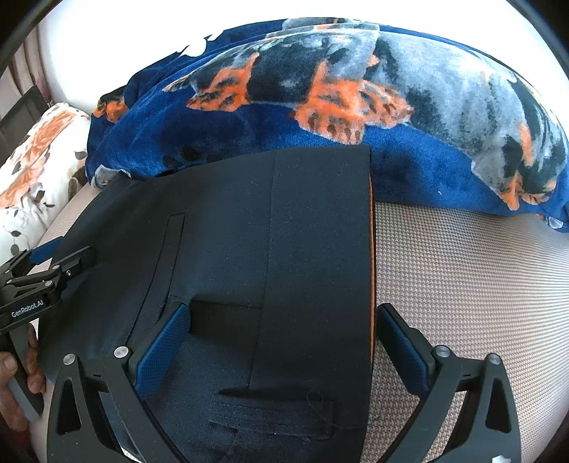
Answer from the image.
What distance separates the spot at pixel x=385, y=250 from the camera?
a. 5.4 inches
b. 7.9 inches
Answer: a. 5.4 inches
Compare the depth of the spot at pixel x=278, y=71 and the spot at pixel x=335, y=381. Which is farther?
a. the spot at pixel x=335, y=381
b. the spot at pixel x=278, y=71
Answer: b. the spot at pixel x=278, y=71
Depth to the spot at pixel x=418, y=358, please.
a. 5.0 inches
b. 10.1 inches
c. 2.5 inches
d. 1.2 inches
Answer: c. 2.5 inches
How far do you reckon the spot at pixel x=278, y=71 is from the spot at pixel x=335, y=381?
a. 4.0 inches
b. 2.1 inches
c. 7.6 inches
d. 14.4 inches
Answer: c. 7.6 inches
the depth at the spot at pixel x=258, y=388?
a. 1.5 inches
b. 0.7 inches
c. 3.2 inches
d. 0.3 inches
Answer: c. 3.2 inches
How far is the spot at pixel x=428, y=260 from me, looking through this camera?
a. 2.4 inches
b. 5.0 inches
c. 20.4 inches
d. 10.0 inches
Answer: b. 5.0 inches
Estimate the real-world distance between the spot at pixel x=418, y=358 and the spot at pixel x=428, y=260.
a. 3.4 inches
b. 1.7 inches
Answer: a. 3.4 inches
